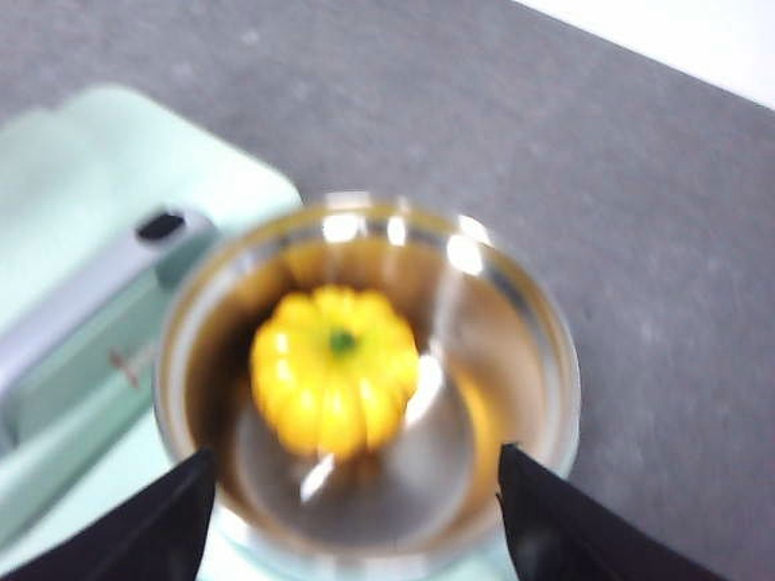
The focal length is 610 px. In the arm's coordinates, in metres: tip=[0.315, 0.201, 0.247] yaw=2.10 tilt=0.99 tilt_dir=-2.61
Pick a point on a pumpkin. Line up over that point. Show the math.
Pumpkin: pixel (333, 353)
Where the gripper would land: (356, 569)
Gap right in the picture ≈ -0.010 m
Gap up in the picture ≈ 0.095 m
Picture right, in the arm's axes = (cos(yaw), sin(yaw)) = (cos(2.10), sin(2.10)) = (-0.505, 0.863)
Picture up, in the arm's axes = (-sin(yaw), cos(yaw)) = (-0.863, -0.505)
Move = gap right · picture right + gap up · picture up = -0.010 · (-0.505, 0.863) + 0.095 · (-0.863, -0.505) = (-0.077, -0.057) m
Target = tip + move = (0.315, 0.201) + (-0.077, -0.057) = (0.238, 0.144) m
Length of the move = √((-0.077)² + (-0.057)²) = 0.096 m
Lined up to begin with (within 0.02 m)? 0.096 ≥ 0.02, so no
